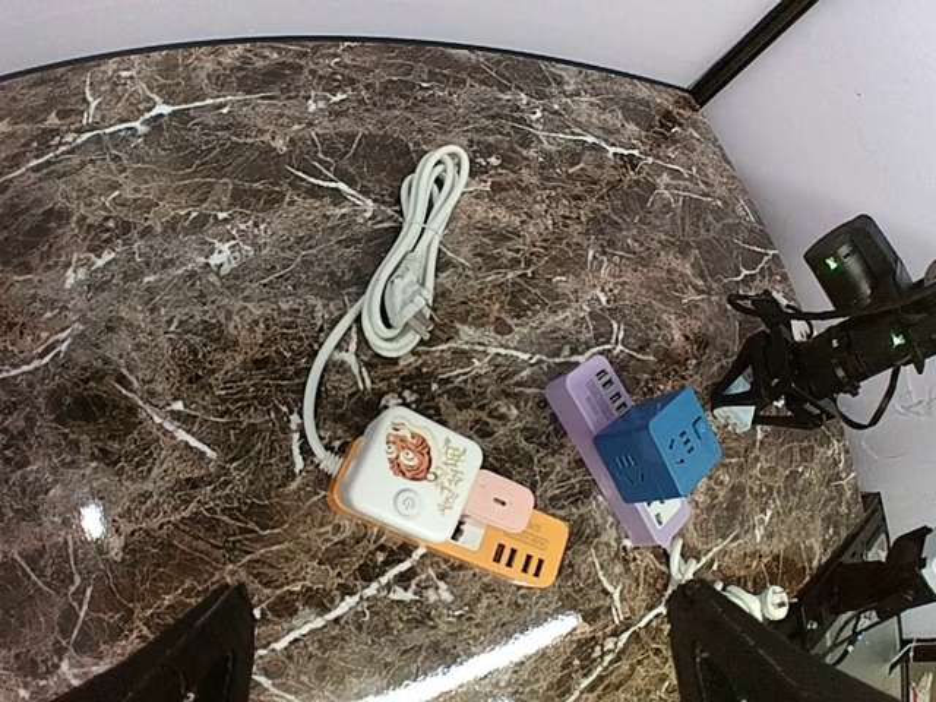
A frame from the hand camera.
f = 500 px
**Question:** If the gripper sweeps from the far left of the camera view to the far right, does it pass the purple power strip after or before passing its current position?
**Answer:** after

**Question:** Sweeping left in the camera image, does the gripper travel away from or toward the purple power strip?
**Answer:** away from

